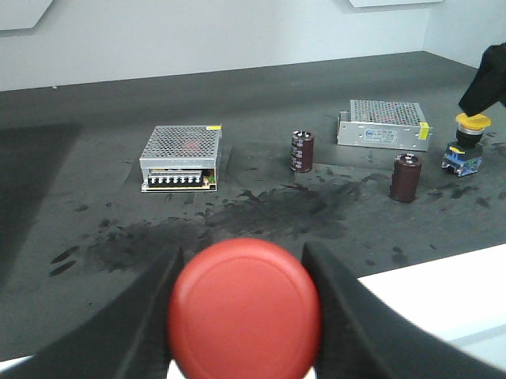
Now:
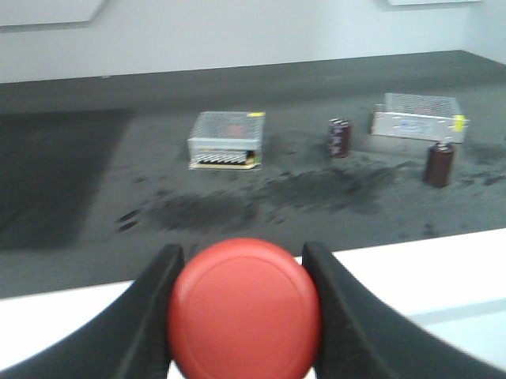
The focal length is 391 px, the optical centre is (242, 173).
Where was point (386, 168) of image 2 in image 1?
[351, 183]
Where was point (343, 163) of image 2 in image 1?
[307, 179]
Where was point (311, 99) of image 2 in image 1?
[273, 108]
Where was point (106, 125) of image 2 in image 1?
[48, 143]
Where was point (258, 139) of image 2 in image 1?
[215, 155]
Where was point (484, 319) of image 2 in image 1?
hidden
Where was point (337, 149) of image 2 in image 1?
[299, 164]
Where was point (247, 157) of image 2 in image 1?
[204, 176]
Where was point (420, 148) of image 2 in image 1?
[385, 158]
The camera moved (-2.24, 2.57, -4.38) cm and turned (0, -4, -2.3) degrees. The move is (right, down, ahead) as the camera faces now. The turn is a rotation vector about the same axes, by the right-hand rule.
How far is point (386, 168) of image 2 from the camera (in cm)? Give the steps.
Same point in image 1: (351, 183)
Lens distortion: small
Without the rotation = (351, 183) rotated by (0, 4, 2.3) degrees = (381, 188)
Parallax in y = 188 − 168 = 20 px
Pixels from centre = 188 − 173 = 15 px
Depth = (focal length × move down − pixels from centre × move ahead) / parallax = (391 × 2.57 − 15 × (-4.38)) / 20 = (1004.87 − (-65.7)) / 20 = 1070.57 / 20 = 53.5 cm
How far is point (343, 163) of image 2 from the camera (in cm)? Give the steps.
Same point in image 1: (307, 179)
Lens distortion: small
Without the rotation = (307, 179) rotated by (0, 4, 2.3) degrees = (335, 182)
Parallax in y = 182 − 163 = 19 px
Pixels from centre = 182 − 173 = 9 px
Depth = (focal length × move down − pixels from centre × move ahead) / parallax = (391 × 2.57 − 9 × (-4.38)) / 19 = (1004.87 − (-39.42)) / 19 = 1044.29 / 19 = 55.0 cm
